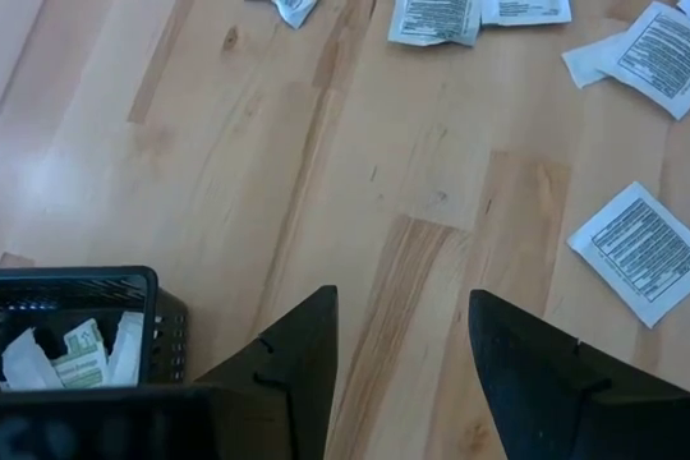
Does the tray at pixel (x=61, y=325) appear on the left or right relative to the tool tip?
left
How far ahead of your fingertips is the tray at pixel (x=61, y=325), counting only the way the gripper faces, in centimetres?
9.8cm
